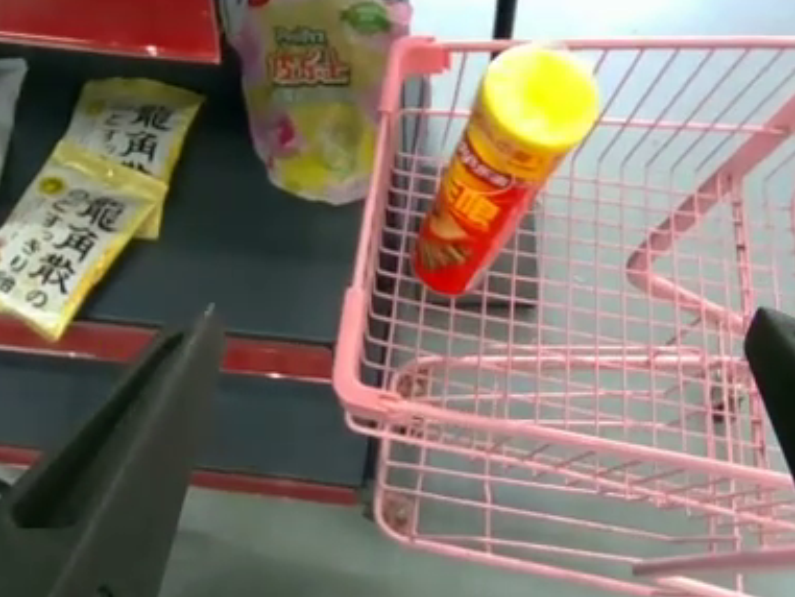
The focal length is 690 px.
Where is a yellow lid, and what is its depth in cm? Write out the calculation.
Location: (541, 90)
Endpoints: (495, 60), (589, 130)
Span in pixels = √((589 − 495)² + (130 − 60)²) = 117 px
Actual span ≈ 6.6 cm
Depth = focal length × actual span / span in pixels = 690 × 6.6 / 117 = 38.9 cm
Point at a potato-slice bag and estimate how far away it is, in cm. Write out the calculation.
Location: (86, 205)
Endpoints: (4, 312), (115, 163)
Span in pixels = √((115 − 4)² + (312 − 163)²) = 186 px
Actual span ≈ 18.4 cm
Depth = focal length × actual span / span in pixels = 690 × 18.4 / 186 = 68.3 cm
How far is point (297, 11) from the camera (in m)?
0.589
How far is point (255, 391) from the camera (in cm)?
104.6
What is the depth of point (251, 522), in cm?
108.1
